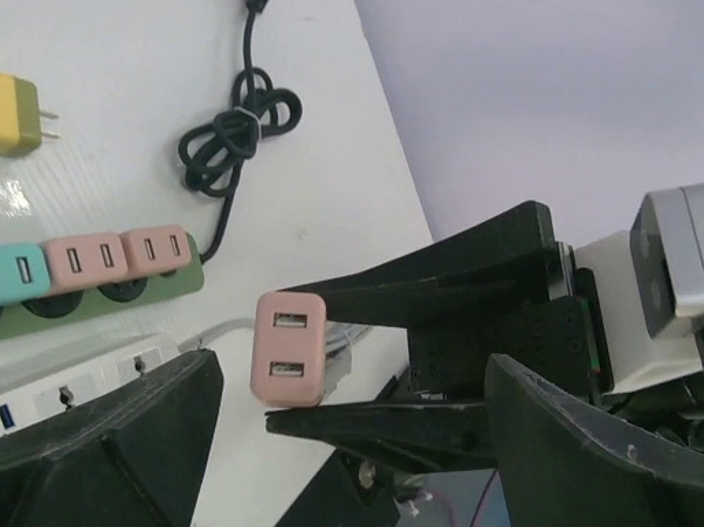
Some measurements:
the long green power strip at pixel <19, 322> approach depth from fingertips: 8.8 centimeters.
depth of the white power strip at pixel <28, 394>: 28.4 centimeters.
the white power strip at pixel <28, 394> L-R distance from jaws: 17.8 centimeters to the left.
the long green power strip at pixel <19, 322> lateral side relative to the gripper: Left.
